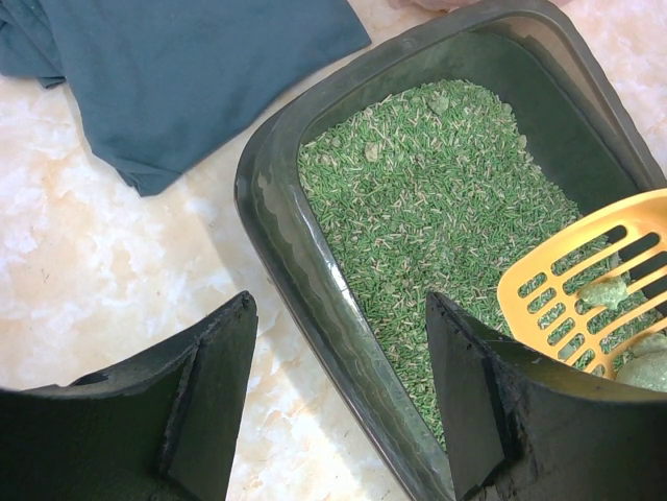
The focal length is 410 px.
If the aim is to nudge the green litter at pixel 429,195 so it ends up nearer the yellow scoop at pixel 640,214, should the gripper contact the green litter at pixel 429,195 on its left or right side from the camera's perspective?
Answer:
left
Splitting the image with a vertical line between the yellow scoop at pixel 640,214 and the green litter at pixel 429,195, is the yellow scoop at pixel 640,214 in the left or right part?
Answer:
right
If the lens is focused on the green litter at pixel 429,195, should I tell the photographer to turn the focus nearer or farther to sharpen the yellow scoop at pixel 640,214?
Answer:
nearer
